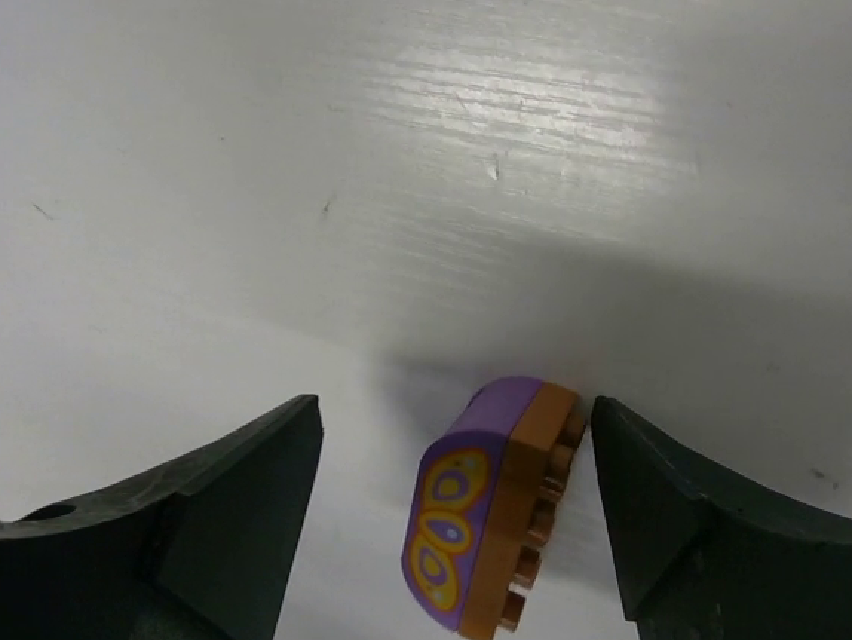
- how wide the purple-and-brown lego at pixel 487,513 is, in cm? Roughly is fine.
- 3 centimeters
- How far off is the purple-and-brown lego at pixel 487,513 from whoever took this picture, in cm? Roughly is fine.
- 13 centimeters
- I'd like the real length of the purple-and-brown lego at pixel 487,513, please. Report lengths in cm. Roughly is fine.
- 7 centimeters
